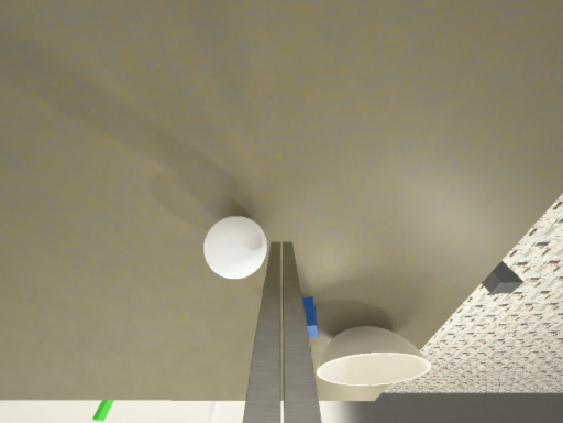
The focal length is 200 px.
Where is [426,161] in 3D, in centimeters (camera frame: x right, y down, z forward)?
(8.8, -3.0, 12.4)

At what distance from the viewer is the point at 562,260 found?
1.248m

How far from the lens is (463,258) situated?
0.588 feet

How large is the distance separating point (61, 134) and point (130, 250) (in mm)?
101

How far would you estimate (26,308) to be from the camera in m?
0.253

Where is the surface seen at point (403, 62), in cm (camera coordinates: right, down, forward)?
(5.6, -6.9, 9.4)

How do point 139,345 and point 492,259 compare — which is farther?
point 139,345

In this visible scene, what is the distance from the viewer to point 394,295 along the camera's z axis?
0.721 ft

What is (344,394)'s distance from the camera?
1.704 feet

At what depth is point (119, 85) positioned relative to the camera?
0.101 m

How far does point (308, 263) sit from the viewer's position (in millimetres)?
188

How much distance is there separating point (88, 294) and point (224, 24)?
0.972ft

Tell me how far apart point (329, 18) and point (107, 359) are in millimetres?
568

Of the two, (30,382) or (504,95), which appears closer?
(504,95)

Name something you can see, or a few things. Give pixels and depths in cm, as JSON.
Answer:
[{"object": "ball", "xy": [235, 247], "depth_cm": 12.2}, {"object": "bowl", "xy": [371, 364], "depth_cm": 30.1}]

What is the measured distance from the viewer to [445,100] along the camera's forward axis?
103mm

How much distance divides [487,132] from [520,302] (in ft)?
7.778

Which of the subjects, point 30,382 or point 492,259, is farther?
point 30,382
